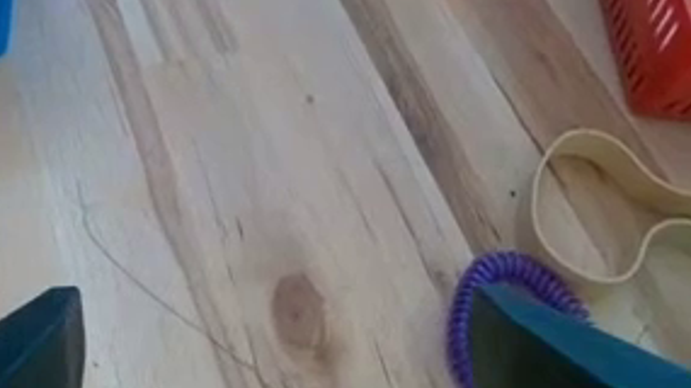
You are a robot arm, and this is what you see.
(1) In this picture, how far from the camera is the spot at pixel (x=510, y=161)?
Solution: around 301 mm
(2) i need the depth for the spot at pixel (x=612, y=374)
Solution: around 82 mm
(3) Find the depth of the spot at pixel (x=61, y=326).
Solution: around 87 mm
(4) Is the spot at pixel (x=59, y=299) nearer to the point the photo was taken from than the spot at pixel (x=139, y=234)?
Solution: yes
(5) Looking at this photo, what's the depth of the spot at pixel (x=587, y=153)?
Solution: around 308 mm
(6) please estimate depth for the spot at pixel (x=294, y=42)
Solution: around 306 mm
